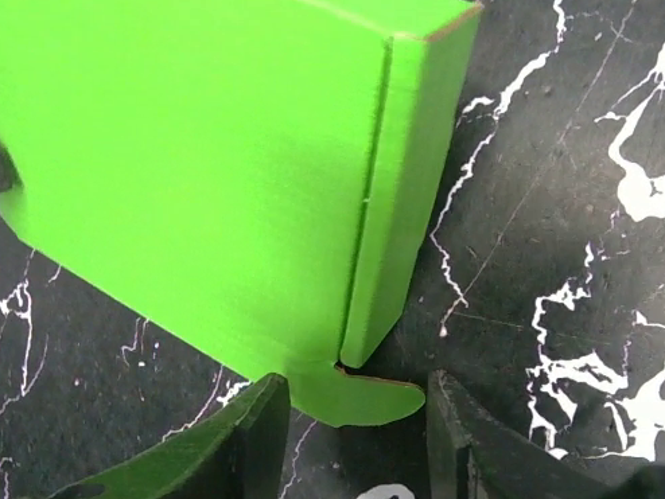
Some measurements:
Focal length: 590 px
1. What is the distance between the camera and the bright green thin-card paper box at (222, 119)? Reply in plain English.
As far as I can tell, the bright green thin-card paper box is 11.5 cm from the camera.
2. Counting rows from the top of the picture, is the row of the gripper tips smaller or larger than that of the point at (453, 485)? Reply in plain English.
The row number is smaller for the gripper tips.
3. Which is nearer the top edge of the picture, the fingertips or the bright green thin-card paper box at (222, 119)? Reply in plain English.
The bright green thin-card paper box at (222, 119) is closer to the top edge than the fingertips.
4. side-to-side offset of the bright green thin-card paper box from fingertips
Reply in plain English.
The horizontal offset in the image from the tool tip to the bright green thin-card paper box is 2.4 cm to the left.
